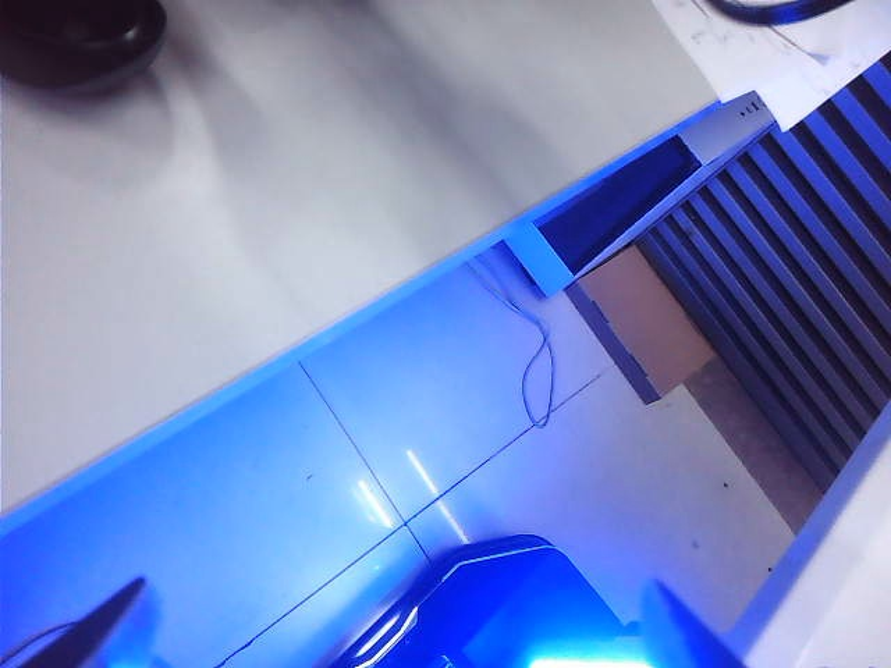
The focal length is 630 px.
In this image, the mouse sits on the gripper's left.
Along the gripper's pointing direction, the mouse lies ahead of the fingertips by 0.185 metres.
